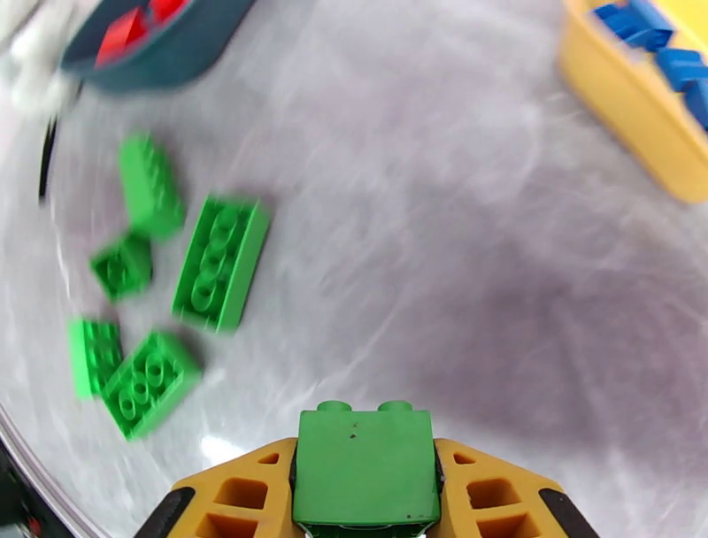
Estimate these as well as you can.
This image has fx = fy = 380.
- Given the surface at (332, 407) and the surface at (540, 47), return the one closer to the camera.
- The surface at (332, 407)
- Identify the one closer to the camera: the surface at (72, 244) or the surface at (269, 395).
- The surface at (269, 395)
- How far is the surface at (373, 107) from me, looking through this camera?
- Approx. 199 mm
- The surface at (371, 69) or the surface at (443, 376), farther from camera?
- The surface at (371, 69)
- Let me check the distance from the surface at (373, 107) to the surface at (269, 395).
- Approx. 165 mm
